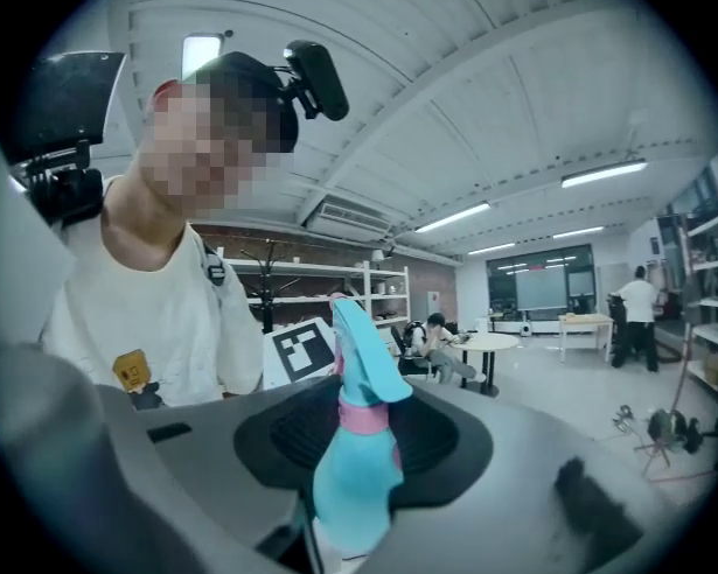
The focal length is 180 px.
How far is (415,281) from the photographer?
5.20 meters

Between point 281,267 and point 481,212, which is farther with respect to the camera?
point 481,212

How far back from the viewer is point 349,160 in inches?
65.92

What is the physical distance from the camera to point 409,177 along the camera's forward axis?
224.2 centimetres

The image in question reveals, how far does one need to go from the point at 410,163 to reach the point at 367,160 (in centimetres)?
56.2

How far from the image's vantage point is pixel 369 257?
13.463 feet

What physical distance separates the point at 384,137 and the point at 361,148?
33.1 cm

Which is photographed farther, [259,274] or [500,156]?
[259,274]

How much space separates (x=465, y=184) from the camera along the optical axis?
2289 millimetres

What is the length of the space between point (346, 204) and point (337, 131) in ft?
4.35

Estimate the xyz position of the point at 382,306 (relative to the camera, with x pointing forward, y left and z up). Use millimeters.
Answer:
(4121, -553, -457)

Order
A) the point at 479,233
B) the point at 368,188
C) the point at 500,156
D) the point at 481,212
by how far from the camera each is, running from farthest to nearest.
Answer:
the point at 479,233
the point at 481,212
the point at 368,188
the point at 500,156

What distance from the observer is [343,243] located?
3729mm

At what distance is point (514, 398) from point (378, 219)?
3620mm

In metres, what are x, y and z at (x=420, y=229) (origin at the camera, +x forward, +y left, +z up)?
(3.051, -1.131, 1.068)

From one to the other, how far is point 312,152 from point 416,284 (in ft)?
14.55

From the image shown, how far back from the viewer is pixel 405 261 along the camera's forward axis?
503.4cm

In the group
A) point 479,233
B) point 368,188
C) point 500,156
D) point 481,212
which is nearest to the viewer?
point 500,156

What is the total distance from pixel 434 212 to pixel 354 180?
5.809ft

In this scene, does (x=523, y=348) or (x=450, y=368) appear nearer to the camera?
(x=450, y=368)

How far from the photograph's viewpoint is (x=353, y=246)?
3.86 m

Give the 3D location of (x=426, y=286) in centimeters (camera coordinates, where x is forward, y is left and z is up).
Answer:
(555.3, -222.4, 2.4)

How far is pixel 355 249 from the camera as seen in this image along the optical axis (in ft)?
12.77
